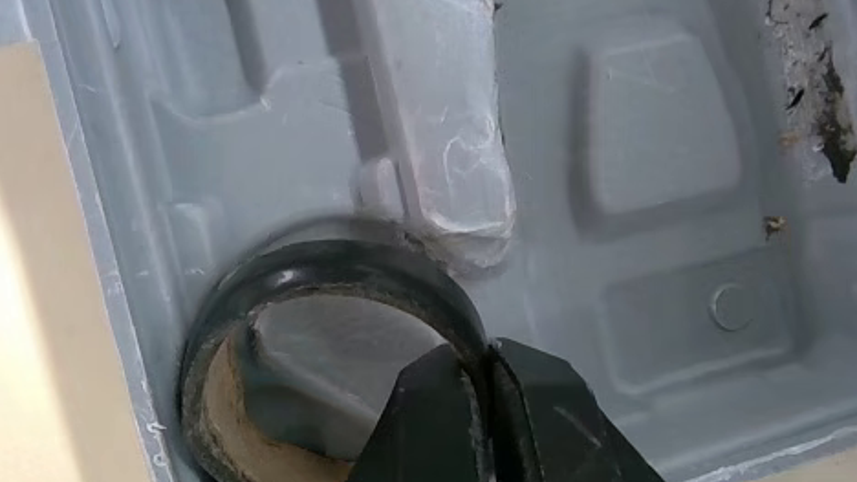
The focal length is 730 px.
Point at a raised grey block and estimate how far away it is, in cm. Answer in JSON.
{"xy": [425, 54], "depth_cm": 10.4}
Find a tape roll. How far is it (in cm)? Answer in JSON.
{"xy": [226, 427], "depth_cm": 9.8}
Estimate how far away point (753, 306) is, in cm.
12.6
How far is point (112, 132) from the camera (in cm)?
9.5
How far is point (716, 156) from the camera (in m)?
0.125
